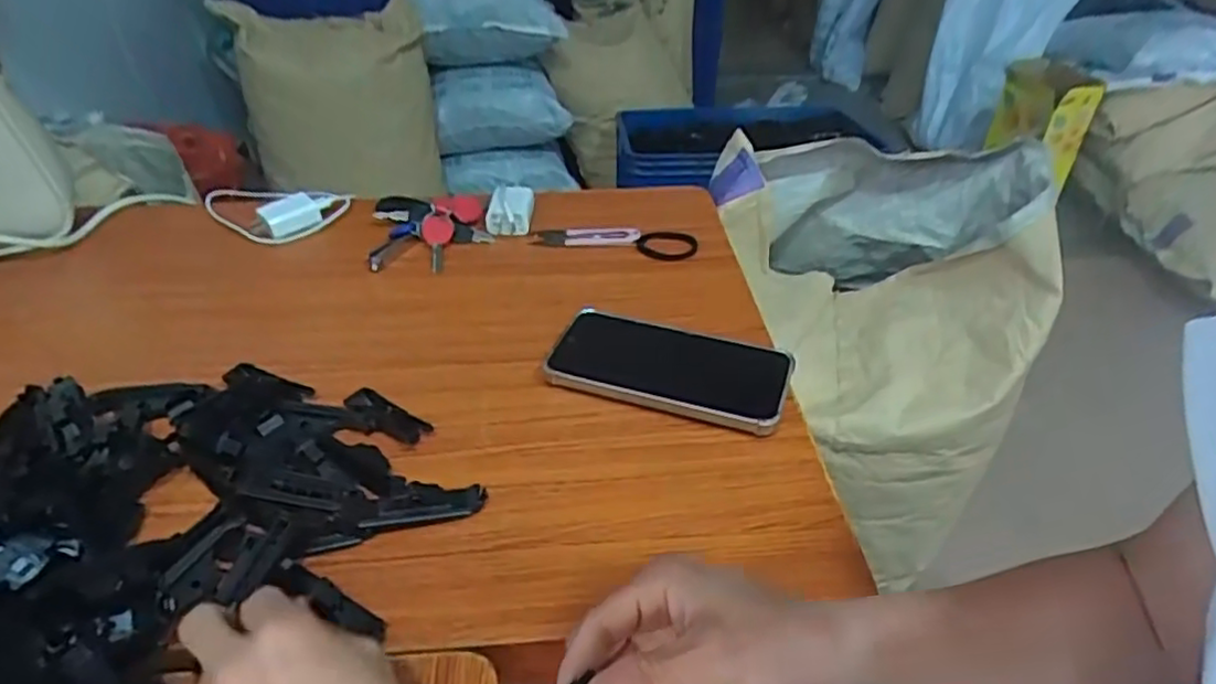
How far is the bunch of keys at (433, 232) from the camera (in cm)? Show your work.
Endpoints: (382, 242), (493, 240)
True span ≈ 10.4 cm
Span in the image = √((493 − 382)² + (242 − 240)²) = 111 px
Focal length ≈ 720 px
Depth = focal length × true span ÷ span in the image = 720 × 10.4 ÷ 111 = 67.5 cm
